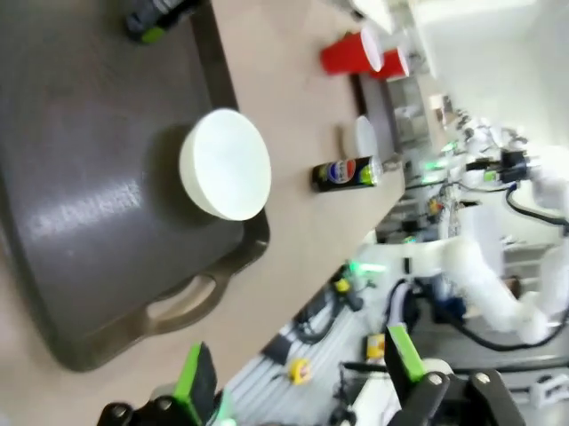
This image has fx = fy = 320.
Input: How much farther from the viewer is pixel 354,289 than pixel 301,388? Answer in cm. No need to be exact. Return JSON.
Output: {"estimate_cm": 19}
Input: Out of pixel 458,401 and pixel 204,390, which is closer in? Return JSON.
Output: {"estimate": "pixel 458,401"}
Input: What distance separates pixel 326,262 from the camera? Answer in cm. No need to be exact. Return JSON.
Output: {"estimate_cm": 58}
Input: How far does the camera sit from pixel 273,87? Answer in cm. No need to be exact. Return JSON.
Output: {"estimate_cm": 48}
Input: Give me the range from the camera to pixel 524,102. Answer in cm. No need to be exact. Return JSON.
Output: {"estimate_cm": 346}
